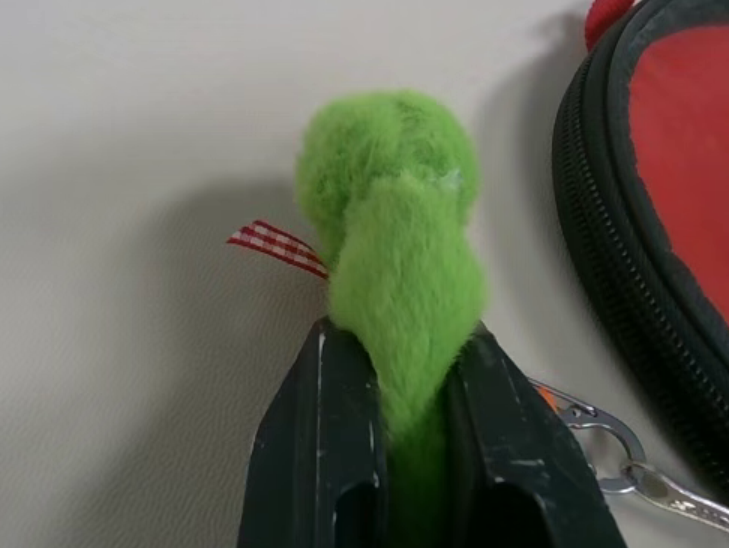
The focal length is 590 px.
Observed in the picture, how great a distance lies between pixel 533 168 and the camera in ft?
0.47

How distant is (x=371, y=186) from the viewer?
84 mm

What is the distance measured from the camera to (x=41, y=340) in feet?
0.32

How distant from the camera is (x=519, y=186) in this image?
139mm

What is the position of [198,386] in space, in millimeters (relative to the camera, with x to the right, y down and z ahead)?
(-28, 19, 99)

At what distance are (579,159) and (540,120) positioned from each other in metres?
0.03

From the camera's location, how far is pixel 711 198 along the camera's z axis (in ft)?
0.47

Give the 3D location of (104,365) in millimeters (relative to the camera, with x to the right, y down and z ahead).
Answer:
(-45, 16, 98)

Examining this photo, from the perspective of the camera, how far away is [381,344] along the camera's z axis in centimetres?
7.1

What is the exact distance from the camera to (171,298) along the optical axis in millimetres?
106

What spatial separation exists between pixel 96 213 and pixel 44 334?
2.6 centimetres

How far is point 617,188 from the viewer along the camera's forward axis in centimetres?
12.3

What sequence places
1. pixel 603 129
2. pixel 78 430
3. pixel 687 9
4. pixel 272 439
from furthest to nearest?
pixel 687 9 > pixel 603 129 > pixel 78 430 > pixel 272 439

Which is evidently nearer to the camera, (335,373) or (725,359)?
(335,373)

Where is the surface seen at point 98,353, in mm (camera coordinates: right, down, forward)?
(-46, 14, 99)

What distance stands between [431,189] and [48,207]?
0.07 meters

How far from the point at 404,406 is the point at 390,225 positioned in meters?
0.02

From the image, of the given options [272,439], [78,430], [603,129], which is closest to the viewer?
[272,439]

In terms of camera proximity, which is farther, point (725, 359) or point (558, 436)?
point (725, 359)

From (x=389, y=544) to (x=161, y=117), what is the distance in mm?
100

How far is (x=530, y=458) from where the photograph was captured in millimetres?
61

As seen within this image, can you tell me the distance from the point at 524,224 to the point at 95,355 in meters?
0.09
